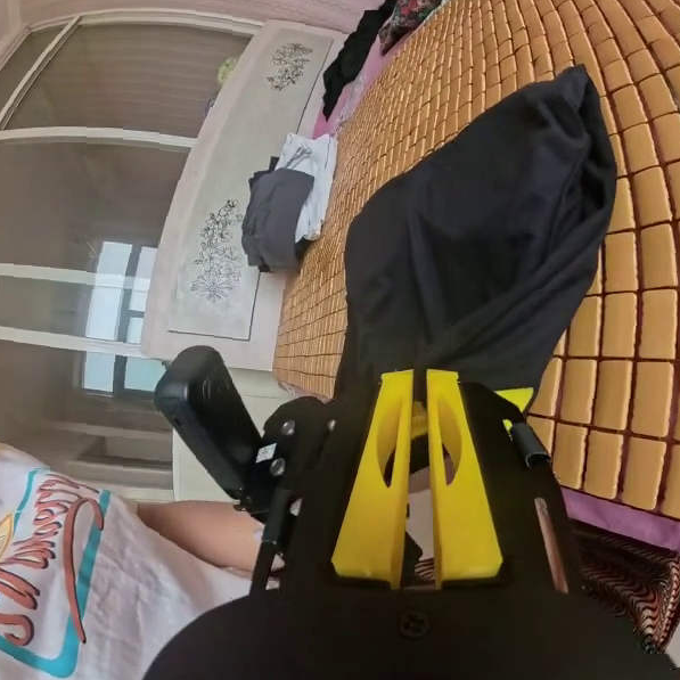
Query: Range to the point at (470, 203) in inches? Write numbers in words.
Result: eleven inches
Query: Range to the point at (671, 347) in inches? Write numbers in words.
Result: four inches
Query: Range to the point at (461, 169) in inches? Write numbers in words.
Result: eleven inches
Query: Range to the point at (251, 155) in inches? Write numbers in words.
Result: fifty-five inches
